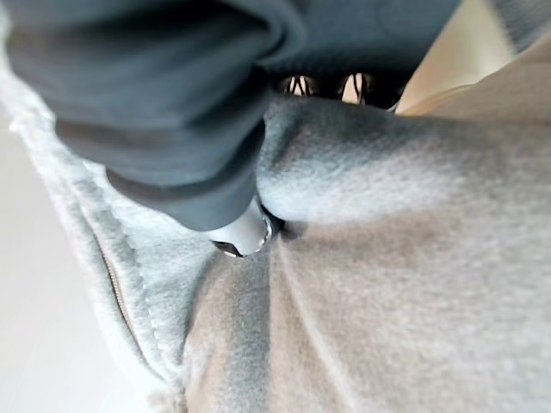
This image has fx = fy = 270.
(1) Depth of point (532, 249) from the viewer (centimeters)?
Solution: 6.1
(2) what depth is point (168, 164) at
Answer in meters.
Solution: 0.066
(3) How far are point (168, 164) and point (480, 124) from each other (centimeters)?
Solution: 8.0
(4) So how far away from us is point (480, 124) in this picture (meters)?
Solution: 0.070
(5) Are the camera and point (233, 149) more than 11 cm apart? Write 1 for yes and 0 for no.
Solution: 0
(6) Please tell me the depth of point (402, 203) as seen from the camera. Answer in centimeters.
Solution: 7.9
